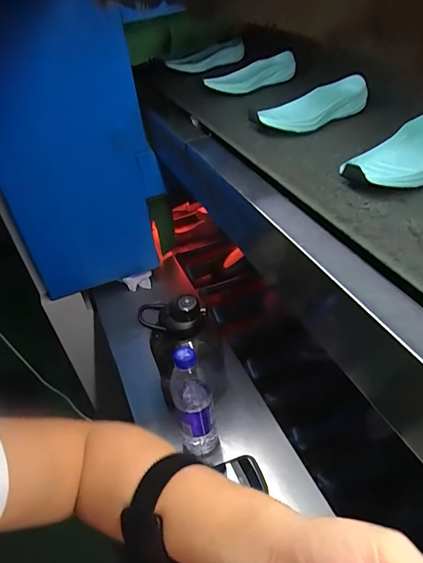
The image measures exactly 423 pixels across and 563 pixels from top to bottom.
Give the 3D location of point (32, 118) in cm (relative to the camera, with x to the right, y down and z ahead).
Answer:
(-41.0, -37.2, 98.2)

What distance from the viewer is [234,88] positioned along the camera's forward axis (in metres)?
0.840

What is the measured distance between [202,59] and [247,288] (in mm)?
560

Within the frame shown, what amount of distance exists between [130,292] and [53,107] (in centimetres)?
44.7

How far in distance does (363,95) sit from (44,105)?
2.084ft

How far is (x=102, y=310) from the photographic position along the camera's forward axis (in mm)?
1115

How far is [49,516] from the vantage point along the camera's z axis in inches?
11.08

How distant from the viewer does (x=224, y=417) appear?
76.8 cm

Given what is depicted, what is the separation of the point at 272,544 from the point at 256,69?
2.740 ft

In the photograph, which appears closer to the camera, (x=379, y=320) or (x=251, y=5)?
(x=379, y=320)

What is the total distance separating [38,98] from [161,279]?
1.647 feet

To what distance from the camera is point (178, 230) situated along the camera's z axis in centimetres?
143.1

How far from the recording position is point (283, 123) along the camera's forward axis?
0.637 metres

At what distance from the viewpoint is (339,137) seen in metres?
0.641

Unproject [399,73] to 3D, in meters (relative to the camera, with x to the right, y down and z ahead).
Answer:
(0.296, -0.327, 0.697)

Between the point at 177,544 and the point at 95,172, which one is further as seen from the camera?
the point at 95,172

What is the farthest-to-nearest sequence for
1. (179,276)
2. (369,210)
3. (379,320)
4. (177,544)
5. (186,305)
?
(179,276) > (186,305) > (369,210) > (379,320) > (177,544)

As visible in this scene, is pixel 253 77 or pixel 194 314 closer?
pixel 194 314

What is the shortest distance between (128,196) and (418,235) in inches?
31.63

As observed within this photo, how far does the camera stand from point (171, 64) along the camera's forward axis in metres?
0.970

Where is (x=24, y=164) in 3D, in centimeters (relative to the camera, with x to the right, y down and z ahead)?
(-50.5, -31.3, 114.8)

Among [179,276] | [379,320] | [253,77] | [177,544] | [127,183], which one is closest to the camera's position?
[177,544]

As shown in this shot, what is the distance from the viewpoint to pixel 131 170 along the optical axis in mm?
993
